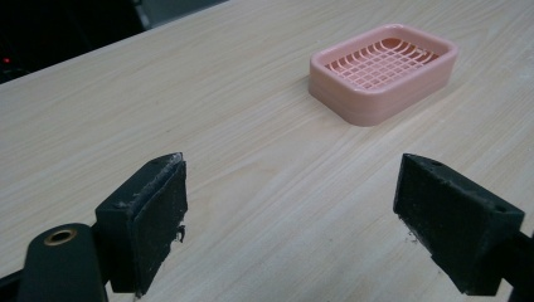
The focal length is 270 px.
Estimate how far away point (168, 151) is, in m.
0.242
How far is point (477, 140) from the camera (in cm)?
21.4
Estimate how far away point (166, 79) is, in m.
0.320
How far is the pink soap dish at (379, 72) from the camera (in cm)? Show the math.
Physical span ≈ 12.9 cm
Opposite edges: (319, 100), (452, 44)
Span in the image = √((452 − 319)² + (100 − 44)²) = 144 px
Depth = focal length × physical span ÷ span in the image = 270 × 12.9 ÷ 144 = 24.2 cm
